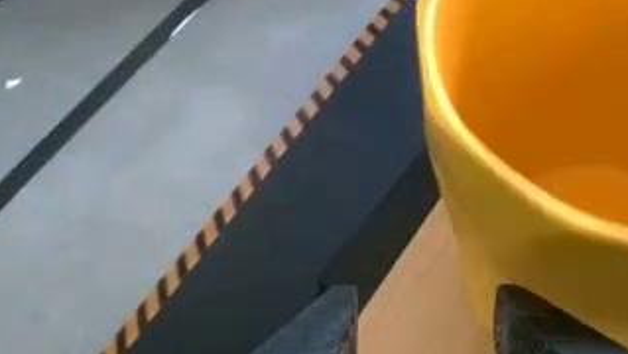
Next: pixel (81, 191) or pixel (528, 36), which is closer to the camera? Pixel (528, 36)
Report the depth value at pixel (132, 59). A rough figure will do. Approx. 1.7 m
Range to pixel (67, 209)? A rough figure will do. Approx. 1.5 m
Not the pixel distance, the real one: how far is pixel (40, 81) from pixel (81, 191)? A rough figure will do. Approx. 0.4 m
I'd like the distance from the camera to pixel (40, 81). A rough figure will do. Approx. 1.8 m
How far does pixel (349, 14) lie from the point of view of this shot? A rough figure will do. Approx. 1.7 m
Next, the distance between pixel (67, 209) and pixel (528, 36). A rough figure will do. Approx. 1.5 m
